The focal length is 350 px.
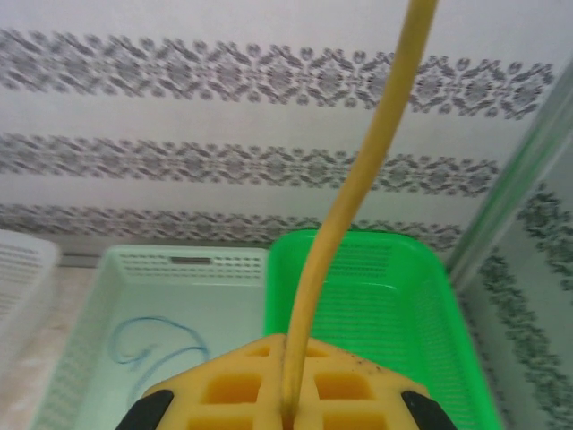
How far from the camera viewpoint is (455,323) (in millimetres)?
463

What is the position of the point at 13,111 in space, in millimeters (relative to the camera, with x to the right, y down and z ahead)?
(-354, -139, 452)

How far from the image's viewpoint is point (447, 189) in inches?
20.90

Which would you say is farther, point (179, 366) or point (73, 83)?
point (179, 366)

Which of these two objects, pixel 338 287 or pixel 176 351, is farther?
pixel 338 287

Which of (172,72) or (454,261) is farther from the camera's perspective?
(454,261)

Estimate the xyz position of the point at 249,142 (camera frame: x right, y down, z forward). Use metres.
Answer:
(-0.051, -0.103, 0.481)

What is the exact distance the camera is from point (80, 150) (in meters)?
0.492

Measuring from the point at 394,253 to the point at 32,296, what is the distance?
0.525 meters

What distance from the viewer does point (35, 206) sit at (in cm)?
56.8

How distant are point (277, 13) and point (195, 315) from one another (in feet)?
1.429

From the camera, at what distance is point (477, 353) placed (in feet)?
1.929

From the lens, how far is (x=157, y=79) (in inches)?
16.55

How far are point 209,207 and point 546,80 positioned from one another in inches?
18.86

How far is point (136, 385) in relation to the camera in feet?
1.572

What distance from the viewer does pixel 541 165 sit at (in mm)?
454

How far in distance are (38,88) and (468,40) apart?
50.9cm
